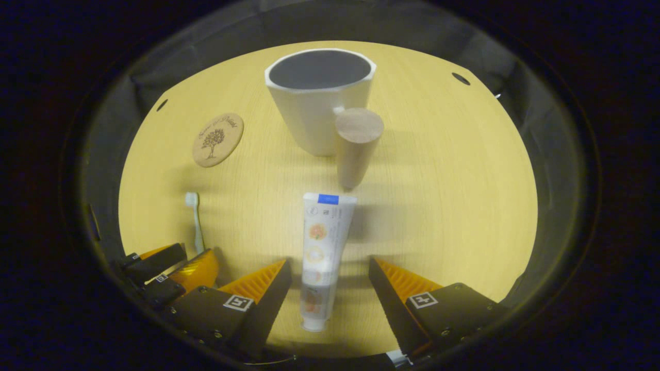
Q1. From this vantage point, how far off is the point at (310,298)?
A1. 116 mm

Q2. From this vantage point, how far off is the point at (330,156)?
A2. 168 mm

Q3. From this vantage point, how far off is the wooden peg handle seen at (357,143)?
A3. 66 mm

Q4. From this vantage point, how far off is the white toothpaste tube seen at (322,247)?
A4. 127 mm

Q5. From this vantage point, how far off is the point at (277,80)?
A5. 93 mm

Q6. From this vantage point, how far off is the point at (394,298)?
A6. 79 mm

